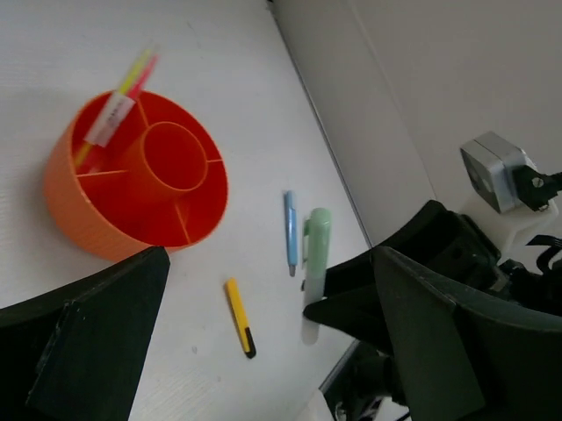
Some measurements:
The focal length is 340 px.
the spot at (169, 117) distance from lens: 33.4 cm
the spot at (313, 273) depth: 23.5 cm
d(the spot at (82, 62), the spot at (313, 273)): 34.8 cm
